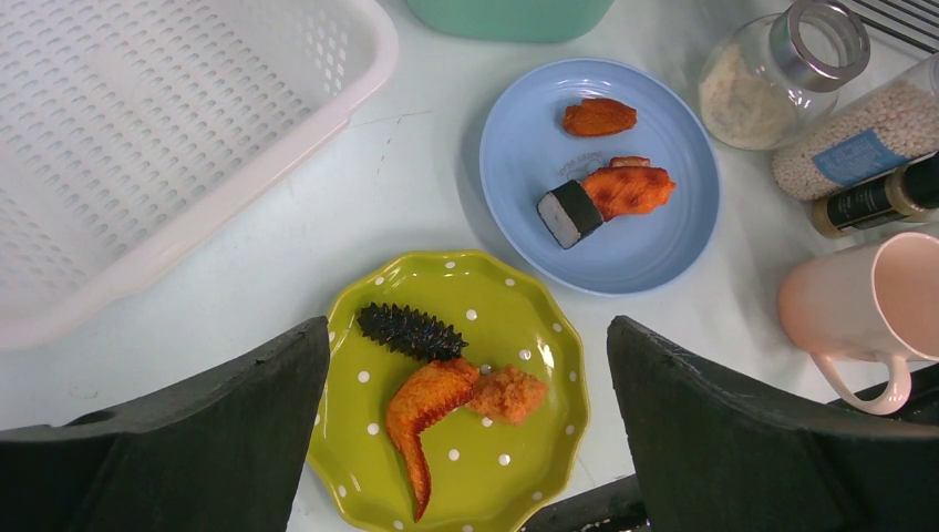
<question>The bottle seen at (898, 196): which way does the green plate seen at (497, 305) have to move to get there, right or left?</question>
<answer>right</answer>
<question>Judging by the image, which way, down or up, should the green plate seen at (497, 305) go to reach the bottle seen at (898, 196)?</question>
<answer>up</answer>
<question>Which way, left or right, should the blue plate seen at (640, 249) be dragged across the image to reach the green plate seen at (497, 305)?</question>
<answer>left</answer>
<question>The green plate seen at (497, 305) remains still. In the picture, must the jar seen at (878, 133) travel down or up to get to it?</question>
<answer>down</answer>
